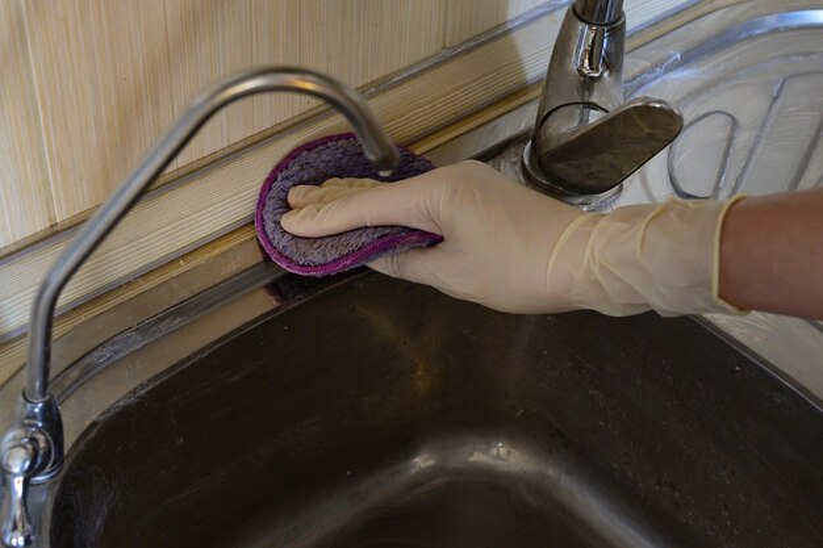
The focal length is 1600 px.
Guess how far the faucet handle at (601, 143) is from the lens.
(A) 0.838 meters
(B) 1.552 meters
A
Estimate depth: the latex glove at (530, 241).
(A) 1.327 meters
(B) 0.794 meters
B
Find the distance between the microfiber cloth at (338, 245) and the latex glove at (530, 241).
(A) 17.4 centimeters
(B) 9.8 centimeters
B
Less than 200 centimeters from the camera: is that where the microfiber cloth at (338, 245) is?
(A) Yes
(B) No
A
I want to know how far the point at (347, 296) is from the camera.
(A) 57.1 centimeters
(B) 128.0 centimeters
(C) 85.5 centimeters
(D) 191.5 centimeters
C
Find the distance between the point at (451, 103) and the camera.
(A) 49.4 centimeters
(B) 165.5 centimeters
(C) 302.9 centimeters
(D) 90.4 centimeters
D
